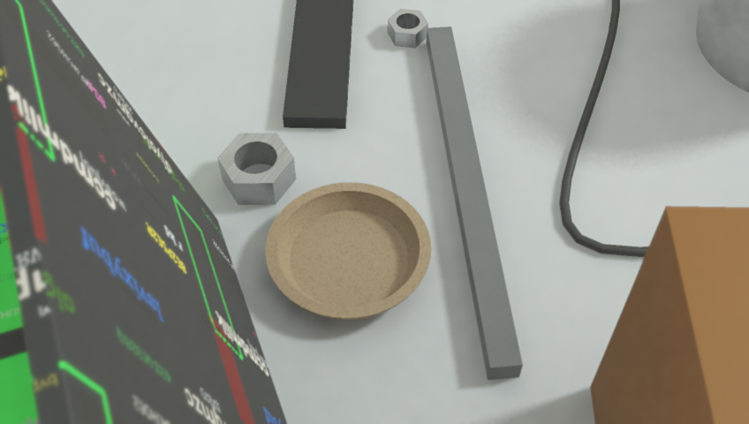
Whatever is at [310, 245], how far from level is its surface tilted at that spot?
0 deg
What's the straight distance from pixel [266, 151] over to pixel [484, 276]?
0.10 m
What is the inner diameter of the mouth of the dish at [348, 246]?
0.05 m
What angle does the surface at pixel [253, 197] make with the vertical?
0 deg
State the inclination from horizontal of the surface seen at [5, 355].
0 deg
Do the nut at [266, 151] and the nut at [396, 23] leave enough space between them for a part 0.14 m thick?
No
